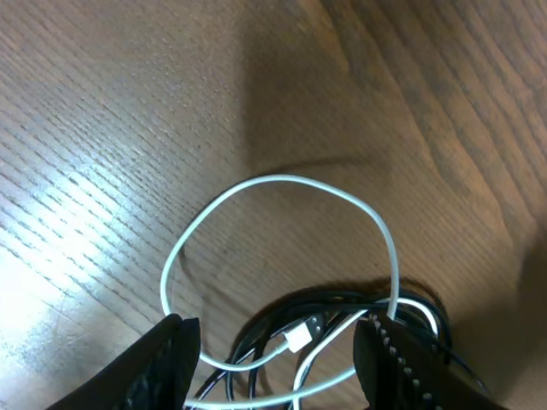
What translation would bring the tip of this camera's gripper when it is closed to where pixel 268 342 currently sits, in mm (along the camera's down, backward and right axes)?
(49, -127, -3)

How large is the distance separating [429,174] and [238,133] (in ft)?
0.37

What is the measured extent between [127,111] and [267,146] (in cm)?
6.9

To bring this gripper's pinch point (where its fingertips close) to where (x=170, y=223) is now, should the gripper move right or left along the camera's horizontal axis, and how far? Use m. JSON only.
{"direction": "left", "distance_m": 0.054}

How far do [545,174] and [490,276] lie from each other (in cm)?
7.3

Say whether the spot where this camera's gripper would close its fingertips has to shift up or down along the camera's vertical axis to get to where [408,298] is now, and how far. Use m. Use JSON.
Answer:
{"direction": "down", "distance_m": 0.025}

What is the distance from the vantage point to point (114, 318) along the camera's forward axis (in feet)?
0.66

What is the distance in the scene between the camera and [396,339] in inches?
2.96

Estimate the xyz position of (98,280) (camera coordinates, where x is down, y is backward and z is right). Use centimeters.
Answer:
(4.0, -19.4, -9.2)

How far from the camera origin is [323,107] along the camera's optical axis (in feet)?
0.62

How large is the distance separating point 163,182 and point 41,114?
61mm

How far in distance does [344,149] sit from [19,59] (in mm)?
157

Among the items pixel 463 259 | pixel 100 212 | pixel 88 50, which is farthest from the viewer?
pixel 463 259

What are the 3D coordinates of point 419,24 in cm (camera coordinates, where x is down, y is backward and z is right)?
(-9.3, -18.8, 7.5)

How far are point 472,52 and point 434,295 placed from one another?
147mm

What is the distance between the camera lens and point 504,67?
20.3 cm

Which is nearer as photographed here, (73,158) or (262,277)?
(73,158)

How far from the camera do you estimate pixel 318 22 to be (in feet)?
0.59

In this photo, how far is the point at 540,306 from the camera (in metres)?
0.26

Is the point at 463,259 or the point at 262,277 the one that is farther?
the point at 463,259

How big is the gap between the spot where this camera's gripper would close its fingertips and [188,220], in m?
0.11

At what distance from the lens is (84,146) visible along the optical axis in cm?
17.5

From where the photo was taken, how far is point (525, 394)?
28.0 cm

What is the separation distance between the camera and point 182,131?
181 mm

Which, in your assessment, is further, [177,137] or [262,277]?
[262,277]

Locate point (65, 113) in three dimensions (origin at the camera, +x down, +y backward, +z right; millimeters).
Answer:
(-42, -169, -95)

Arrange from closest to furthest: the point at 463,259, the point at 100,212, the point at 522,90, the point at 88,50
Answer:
the point at 88,50
the point at 100,212
the point at 522,90
the point at 463,259
